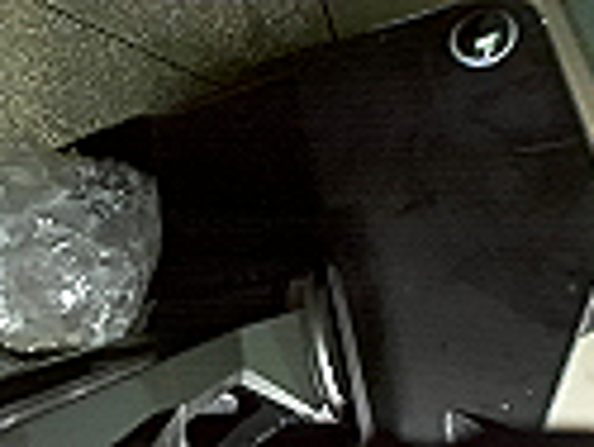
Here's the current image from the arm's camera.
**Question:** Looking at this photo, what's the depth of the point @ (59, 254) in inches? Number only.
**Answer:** 10.0

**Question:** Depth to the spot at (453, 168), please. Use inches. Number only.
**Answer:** 15.6

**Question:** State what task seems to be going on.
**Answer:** The task isn't clear, but the camera is over a dark surface with a shiny, crinkled silvery object beside it.

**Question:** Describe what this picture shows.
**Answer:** A blurry view shows a large black panel-like surface with a round silver-rimmed mark, a crinkled silvery object at the left, metallic parts at the bottom, and a speckled tiled floor behind.

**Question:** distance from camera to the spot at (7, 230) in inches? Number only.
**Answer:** 9.6

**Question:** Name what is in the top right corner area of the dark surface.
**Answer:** a round, silver-rimmed emblem or fitting

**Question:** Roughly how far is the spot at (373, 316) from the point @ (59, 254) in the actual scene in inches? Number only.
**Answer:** 10.2

